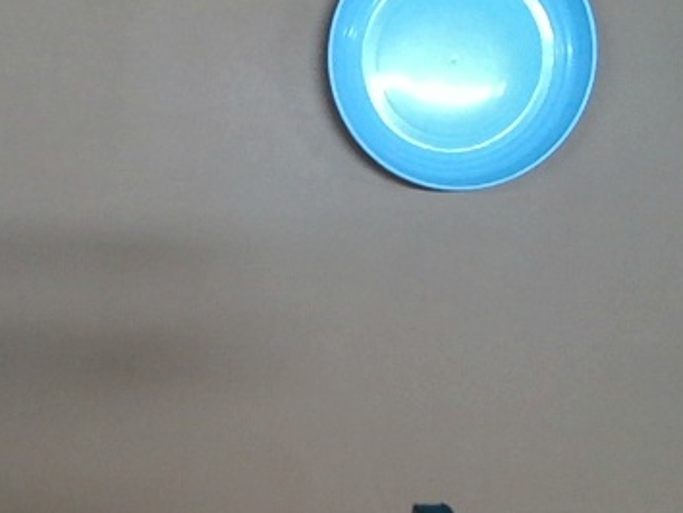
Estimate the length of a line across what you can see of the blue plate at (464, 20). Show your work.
True span ≈ 19.6 cm
Edges: (328, 54), (595, 54)
Apparent span = 595 − 328 = 267 px
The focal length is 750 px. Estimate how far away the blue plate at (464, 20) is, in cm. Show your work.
Distance from the camera = focal length × true span / apparent span = 750 × 19.6 / 267 = 55.1 cm
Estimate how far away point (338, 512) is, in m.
0.61
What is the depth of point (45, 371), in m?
0.59
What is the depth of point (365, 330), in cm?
59.0
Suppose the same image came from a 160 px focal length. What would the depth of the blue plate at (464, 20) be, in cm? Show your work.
Distance from the camera = focal length × true span / apparent span = 160 × 19.6 / 267 = 11.7 cm
